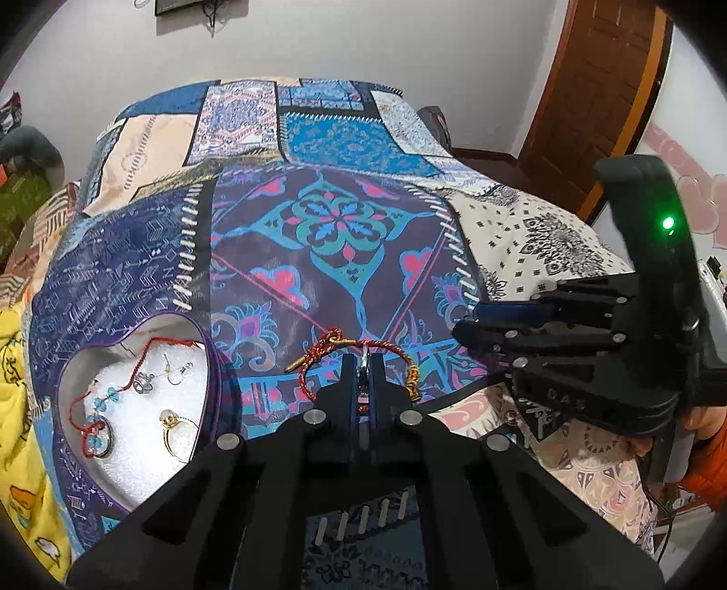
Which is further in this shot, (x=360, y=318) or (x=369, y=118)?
(x=369, y=118)

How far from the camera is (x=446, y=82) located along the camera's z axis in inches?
47.66

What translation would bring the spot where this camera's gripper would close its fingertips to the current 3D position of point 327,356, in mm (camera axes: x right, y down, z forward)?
(-21, 1, 22)

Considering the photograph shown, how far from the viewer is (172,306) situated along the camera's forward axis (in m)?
0.142

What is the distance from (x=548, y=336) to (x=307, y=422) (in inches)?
4.79

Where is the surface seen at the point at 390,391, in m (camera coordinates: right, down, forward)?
(0.009, 0.035, 0.094)

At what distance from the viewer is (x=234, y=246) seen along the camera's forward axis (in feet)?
0.554

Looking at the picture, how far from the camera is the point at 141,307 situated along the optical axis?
0.446 ft

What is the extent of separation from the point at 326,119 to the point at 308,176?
361mm

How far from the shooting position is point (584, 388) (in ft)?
0.265

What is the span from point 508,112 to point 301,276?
2.081 meters

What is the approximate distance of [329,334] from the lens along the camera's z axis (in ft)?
0.511

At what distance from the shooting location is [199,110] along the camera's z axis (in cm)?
41.4

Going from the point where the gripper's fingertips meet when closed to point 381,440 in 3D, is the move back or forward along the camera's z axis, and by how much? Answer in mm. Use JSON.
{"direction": "back", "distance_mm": 59}

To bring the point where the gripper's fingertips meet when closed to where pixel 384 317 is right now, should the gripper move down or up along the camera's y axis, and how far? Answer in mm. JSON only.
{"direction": "up", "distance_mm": 19}

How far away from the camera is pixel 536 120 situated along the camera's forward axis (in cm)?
140.8

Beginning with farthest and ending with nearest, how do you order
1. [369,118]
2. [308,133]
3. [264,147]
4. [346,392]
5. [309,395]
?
[369,118] → [308,133] → [264,147] → [309,395] → [346,392]

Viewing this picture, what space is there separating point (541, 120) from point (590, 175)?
0.547m

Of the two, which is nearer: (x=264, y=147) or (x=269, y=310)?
(x=269, y=310)

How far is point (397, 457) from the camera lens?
0.213 ft

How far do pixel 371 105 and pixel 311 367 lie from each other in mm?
613

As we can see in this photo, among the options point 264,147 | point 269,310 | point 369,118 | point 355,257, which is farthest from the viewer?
point 369,118

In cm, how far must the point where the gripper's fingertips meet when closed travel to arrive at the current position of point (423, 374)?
4.5

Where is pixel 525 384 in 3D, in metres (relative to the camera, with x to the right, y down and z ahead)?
(0.072, 0.041, 0.105)

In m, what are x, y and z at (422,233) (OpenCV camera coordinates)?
(0.044, -0.045, 0.205)

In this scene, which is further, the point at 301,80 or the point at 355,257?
the point at 301,80

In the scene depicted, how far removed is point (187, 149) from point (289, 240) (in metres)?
0.397
